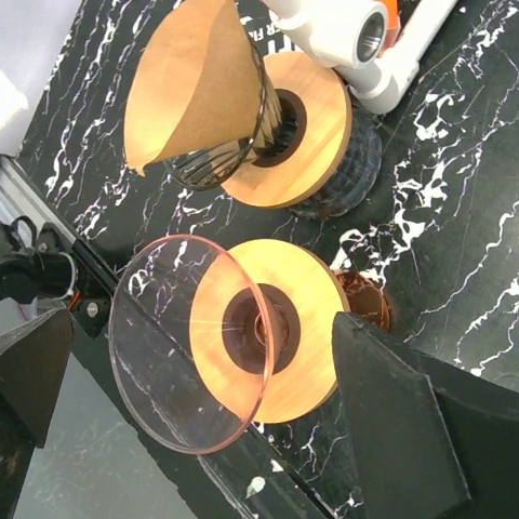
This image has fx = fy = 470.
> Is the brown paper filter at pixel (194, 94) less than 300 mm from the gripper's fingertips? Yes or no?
yes
